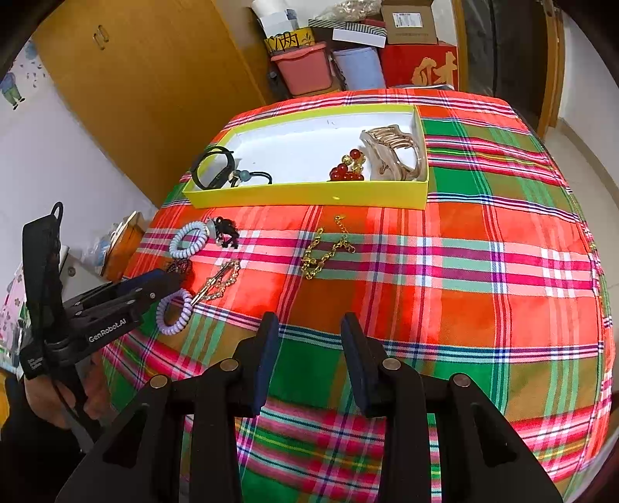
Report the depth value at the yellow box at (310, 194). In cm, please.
21.1
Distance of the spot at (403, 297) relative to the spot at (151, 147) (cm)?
107.0
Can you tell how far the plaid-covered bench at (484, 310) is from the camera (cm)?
13.2
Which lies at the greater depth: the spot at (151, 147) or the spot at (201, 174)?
spot at (151, 147)
